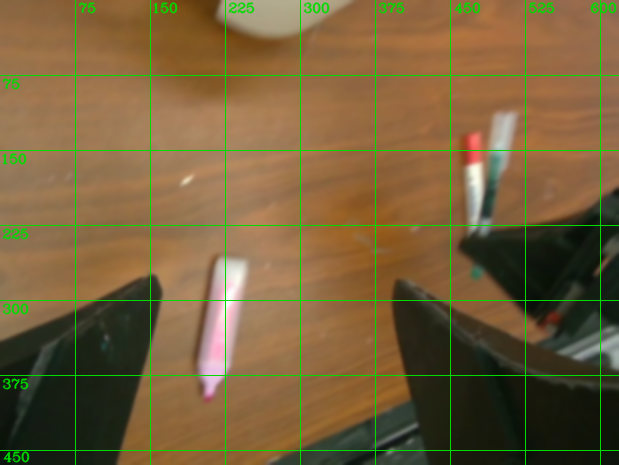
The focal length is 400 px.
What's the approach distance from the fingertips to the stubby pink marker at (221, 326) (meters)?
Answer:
Looks like 0.052 metres.
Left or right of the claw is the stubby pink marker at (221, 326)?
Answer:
left
